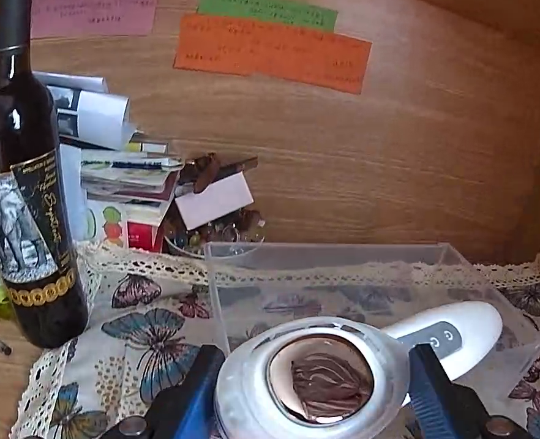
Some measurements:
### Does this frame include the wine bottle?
yes

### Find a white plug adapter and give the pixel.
white plug adapter not visible

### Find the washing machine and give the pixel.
not found

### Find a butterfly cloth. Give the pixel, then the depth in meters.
(146,340), 0.285 m

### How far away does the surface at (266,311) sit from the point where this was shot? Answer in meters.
0.349 m

